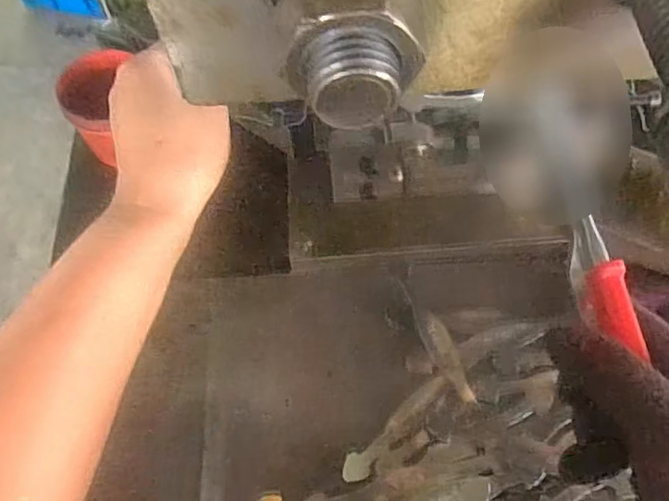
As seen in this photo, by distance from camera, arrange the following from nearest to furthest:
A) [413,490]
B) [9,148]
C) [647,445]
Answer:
[647,445] < [413,490] < [9,148]

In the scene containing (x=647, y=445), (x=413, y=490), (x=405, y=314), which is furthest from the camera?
(x=405, y=314)

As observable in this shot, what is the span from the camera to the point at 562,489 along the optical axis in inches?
15.13

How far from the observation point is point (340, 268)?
46.5 cm

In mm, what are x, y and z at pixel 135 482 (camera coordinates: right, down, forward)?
(-136, 159, 404)

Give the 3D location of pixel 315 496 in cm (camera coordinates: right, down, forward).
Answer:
(-1.2, 16.9, 39.7)

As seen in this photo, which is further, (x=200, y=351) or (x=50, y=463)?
(x=200, y=351)

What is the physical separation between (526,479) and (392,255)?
0.189 meters

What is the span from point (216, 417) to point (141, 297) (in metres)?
0.167

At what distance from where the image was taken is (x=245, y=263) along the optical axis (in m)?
0.473

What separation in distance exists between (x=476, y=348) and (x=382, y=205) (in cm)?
13.3

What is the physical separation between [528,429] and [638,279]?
13.8 cm

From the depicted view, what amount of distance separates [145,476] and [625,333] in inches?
12.74

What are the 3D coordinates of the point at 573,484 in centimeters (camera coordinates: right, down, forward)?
(16.3, 16.0, 38.5)

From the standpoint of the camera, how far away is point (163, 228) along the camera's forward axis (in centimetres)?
29.3

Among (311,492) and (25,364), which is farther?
(311,492)

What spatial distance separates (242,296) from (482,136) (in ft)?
0.749

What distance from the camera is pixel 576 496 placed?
1.253 feet

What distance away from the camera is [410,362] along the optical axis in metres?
0.434

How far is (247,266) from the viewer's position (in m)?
0.473

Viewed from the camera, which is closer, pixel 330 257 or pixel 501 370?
pixel 501 370

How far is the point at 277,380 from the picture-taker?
0.439 metres

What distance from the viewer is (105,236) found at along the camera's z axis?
0.934 ft
